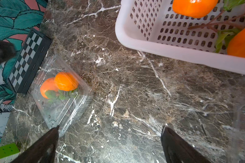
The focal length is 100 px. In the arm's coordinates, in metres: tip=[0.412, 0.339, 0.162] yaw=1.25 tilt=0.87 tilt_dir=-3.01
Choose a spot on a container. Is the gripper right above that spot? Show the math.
Container: at (60, 93)
Spot straight below the gripper: (141, 118)
Error right in the image ≈ -0.237 m
Error up in the image ≈ 0.056 m
Image right, in the arm's axes = (cos(yaw), sin(yaw)) = (cos(1.25), sin(1.25)) = (0.315, 0.949)
Image up, in the arm's axes = (-sin(yaw), cos(yaw)) = (-0.949, 0.315)
Move = error right × image right + error up × image up = -0.237 × (0.315, 0.949) + 0.056 × (-0.949, 0.315) = (-0.128, -0.207) m
New position = tip + move = (0.412, 0.339) + (-0.128, -0.207) = (0.284, 0.132) m
Length of the move = √((-0.128)² + (-0.207)²) = 0.243 m
Lined up (within 0.02 m)? 0.243 ≥ 0.02, so no
